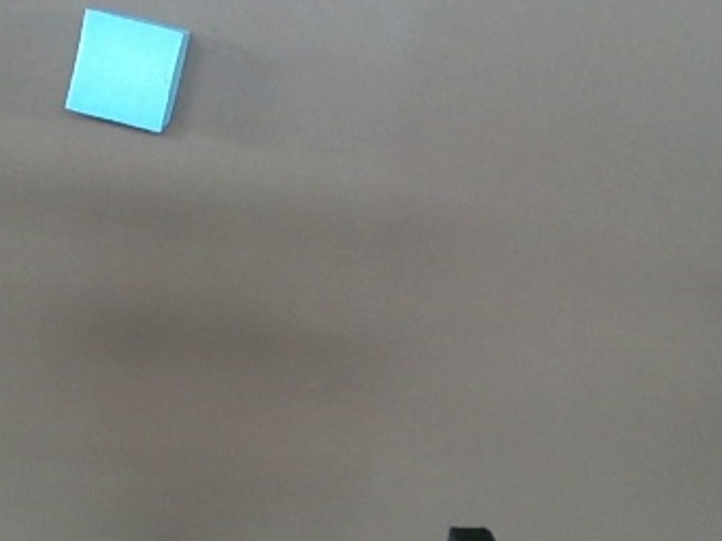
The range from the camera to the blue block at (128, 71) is 0.50 metres.
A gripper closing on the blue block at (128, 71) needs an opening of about 0.06 metres.
